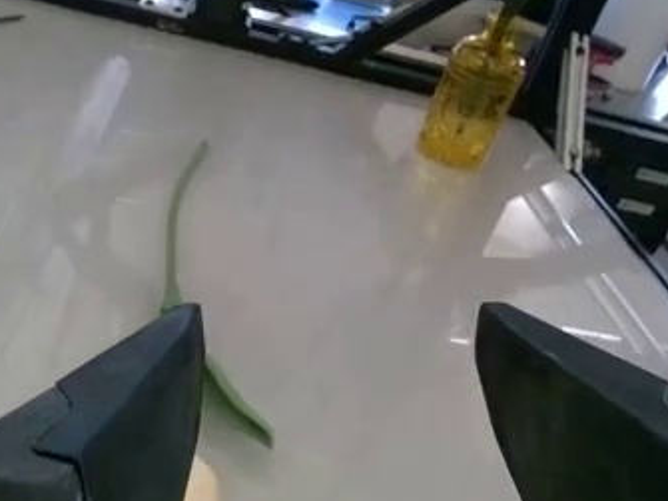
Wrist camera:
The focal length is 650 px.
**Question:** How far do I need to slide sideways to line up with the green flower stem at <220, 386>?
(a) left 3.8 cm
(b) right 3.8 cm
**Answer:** (a) left 3.8 cm

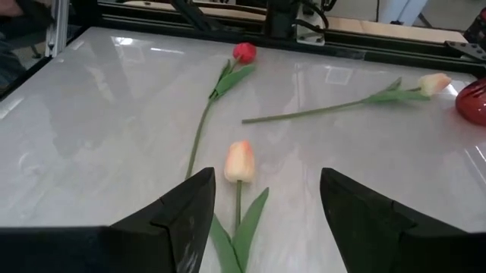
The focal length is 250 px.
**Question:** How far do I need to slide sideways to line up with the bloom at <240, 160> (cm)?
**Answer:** Left 1.8 cm

